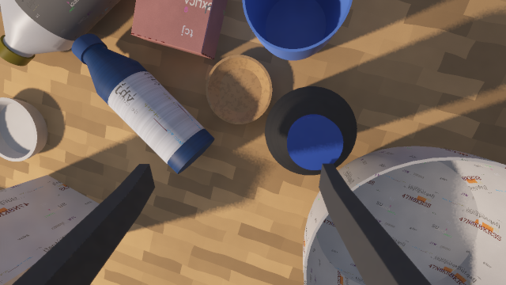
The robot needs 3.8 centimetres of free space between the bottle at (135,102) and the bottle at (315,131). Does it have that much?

Yes.

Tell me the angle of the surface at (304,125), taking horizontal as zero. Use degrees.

0°.

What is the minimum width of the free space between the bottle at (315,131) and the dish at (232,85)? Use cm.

0.8 centimetres.

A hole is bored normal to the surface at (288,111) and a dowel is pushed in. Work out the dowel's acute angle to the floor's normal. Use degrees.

55°.

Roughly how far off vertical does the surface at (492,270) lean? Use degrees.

17°.

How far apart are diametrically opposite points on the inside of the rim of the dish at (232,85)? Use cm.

6.6 centimetres.

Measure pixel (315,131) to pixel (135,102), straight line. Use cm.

18.1 centimetres.

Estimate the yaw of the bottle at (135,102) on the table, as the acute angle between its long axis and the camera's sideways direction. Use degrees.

45°.

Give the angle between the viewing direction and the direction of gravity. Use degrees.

14°.

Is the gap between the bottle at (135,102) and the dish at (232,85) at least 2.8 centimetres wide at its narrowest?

No.

